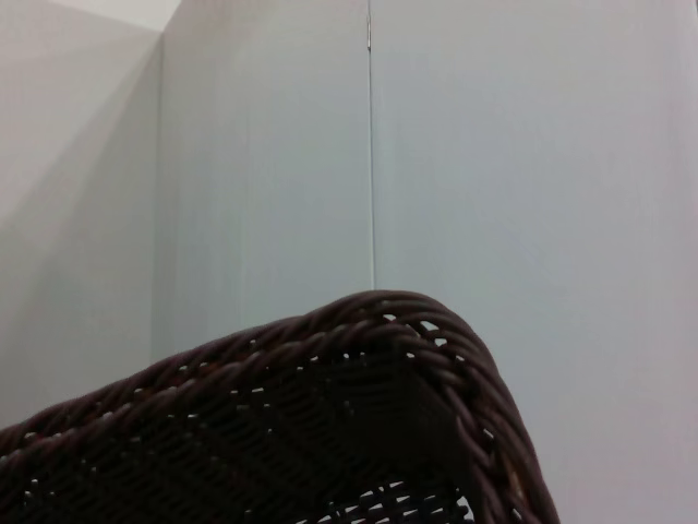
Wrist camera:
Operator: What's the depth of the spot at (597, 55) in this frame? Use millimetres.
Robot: Somewhere near 539 mm.
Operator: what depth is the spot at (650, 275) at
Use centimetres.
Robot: The camera is 48.5 cm from the spot at (650, 275).
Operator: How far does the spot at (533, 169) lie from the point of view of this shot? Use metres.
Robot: About 0.576 m.
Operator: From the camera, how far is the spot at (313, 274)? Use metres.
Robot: Close to 0.847 m.
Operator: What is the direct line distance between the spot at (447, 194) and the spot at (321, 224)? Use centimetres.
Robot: I get 23.3 cm.
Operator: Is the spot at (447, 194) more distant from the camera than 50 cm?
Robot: yes
